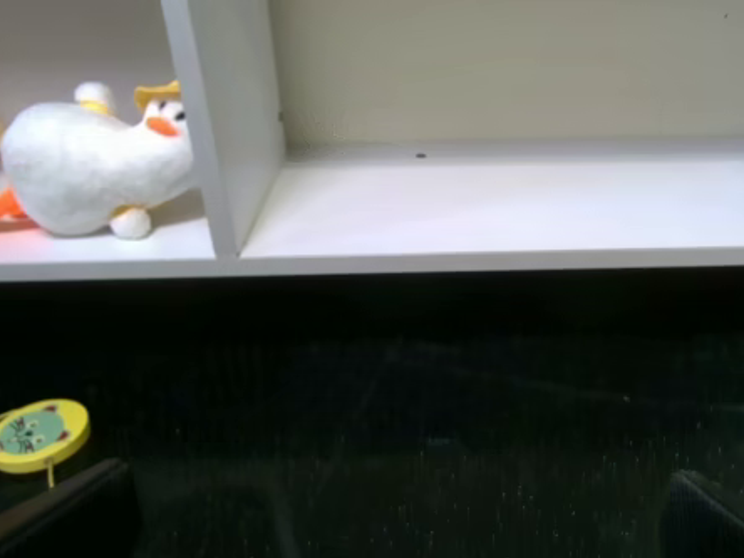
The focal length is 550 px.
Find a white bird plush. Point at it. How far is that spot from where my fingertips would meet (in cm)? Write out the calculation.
Where the fingertips would meet: pixel (401, 475), depth ≈ 9.9 cm
White bird plush: pixel (94, 168), depth ≈ 31.1 cm
Ahead = object depth - fingertip depth = 31.1 - 9.9 = 21.2 cm
Right of the fingertips ≈ -17.4 cm
Down from the fingertips ≈ -11.0 cm
Total distance = sqrt(ahead^2 + right^2 + down^2) = sqrt(21.2^2 + (-17.4)^2 + (-11.0)^2) = 29.5 cm
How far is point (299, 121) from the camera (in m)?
0.45
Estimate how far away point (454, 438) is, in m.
0.31
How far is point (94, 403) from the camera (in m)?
0.34
